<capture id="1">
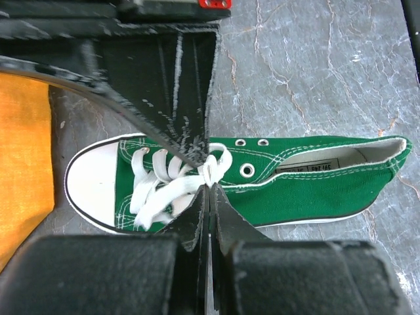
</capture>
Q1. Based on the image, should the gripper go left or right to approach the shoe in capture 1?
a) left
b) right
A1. a

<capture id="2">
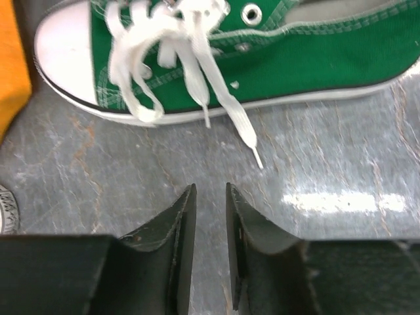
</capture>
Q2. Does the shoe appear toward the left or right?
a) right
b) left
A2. a

